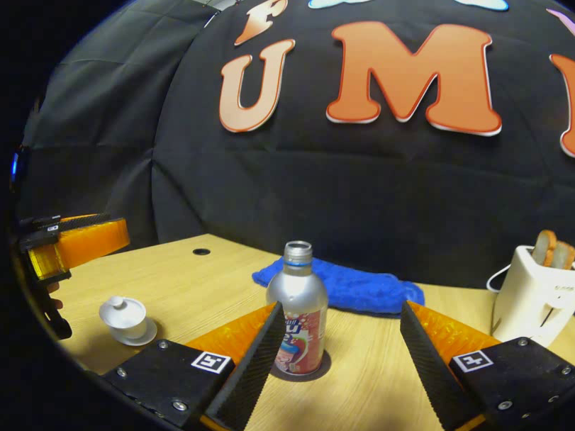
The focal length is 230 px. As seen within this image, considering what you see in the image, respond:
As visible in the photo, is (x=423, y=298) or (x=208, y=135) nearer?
(x=423, y=298)

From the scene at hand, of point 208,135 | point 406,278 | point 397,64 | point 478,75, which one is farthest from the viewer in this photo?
point 208,135

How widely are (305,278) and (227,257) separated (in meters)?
0.379

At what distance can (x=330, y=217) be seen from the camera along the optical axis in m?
0.464

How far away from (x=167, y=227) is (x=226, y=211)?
0.315m

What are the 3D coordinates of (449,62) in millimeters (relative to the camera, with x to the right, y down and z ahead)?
(261, -314, 231)

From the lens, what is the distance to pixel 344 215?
444 millimetres

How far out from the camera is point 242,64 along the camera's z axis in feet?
1.599

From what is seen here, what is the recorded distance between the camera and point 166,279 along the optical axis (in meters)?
0.397

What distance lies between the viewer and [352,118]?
36.8 centimetres

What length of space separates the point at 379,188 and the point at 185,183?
58.1 centimetres

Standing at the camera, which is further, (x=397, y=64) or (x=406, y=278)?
(x=406, y=278)

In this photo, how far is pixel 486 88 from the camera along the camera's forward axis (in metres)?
0.208

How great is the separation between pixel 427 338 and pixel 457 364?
0.103 ft

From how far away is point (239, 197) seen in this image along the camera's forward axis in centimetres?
58.7

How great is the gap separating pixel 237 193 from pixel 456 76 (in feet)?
1.897

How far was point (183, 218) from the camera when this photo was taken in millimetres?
723

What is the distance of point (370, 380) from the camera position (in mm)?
194

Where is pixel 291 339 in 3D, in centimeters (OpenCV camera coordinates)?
(-0.3, 13.4, 18.8)

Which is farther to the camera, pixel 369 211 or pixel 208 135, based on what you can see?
pixel 208 135

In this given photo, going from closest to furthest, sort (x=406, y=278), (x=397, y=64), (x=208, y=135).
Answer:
(x=397, y=64) < (x=406, y=278) < (x=208, y=135)

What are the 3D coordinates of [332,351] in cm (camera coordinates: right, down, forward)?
(5.0, 21.6, 26.0)

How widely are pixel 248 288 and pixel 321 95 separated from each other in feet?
1.441
